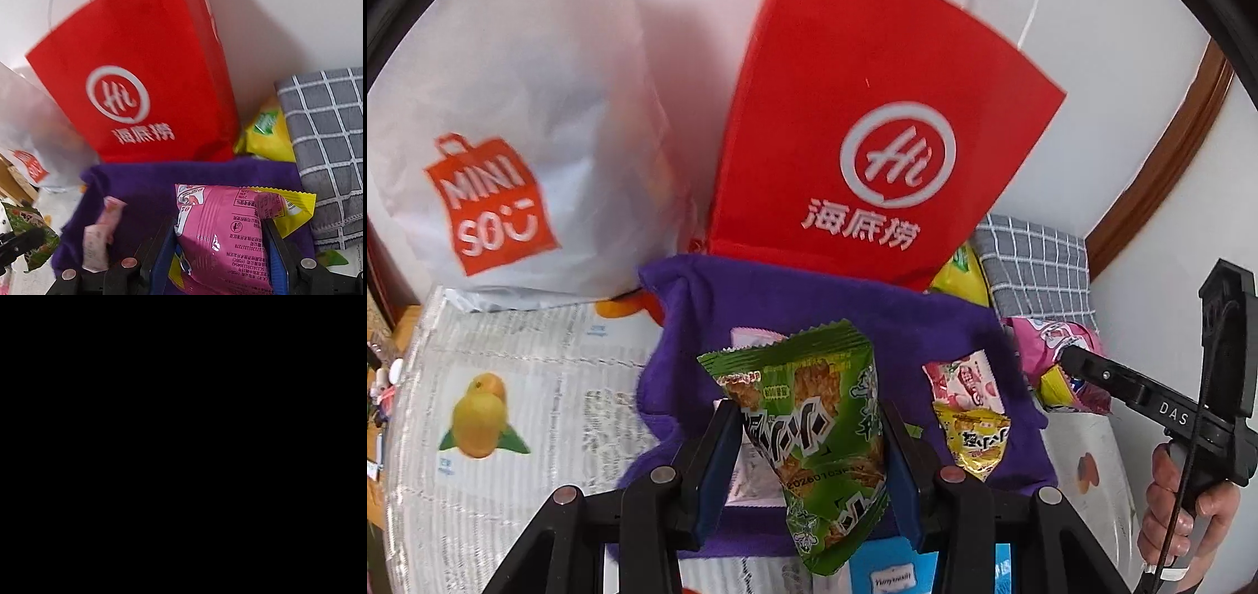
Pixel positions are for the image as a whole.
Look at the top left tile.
Question: What's the distance from my viewpoint to the yellow packet seen at x=293, y=207?
1) 11.8 cm 2) 5.1 cm 3) 18.0 cm 4) 7.7 cm
Answer: 1

Question: is the pink snack packet seen at x=225, y=244 nearer to camera compared to the spot at pixel x=276, y=98
1) No 2) Yes
Answer: 2

Question: Distance of the yellow packet seen at x=293, y=207 relative to the spot at pixel x=276, y=98?
1) 21.9 cm 2) 11.0 cm 3) 2.7 cm 4) 5.5 cm
Answer: 1

Question: Which is farther away in this picture, the yellow bag seen at x=269, y=132 or the spot at pixel x=218, y=274?
1) the yellow bag seen at x=269, y=132 2) the spot at pixel x=218, y=274
Answer: 1

